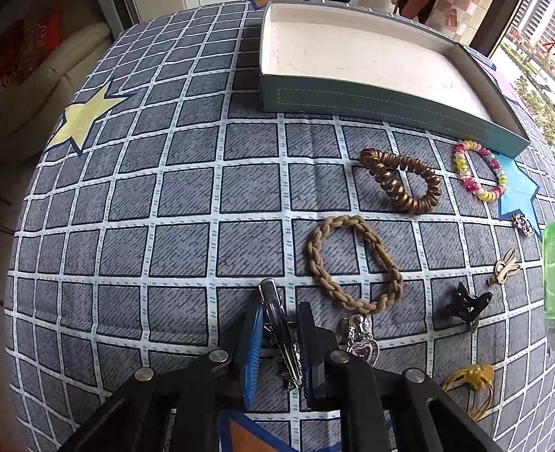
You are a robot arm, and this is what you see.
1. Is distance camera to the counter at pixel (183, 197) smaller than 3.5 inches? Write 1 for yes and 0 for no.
0
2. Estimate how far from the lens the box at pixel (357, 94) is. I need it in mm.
Roughly 150 millimeters from the viewpoint.
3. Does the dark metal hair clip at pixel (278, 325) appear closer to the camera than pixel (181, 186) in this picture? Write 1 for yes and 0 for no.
1
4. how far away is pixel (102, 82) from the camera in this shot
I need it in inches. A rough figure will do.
About 8 inches from the camera.
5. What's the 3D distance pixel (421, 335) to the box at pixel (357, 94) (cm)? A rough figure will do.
About 16 centimeters, straight-line.
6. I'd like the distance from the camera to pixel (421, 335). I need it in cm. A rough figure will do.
Maybe 12 centimeters.
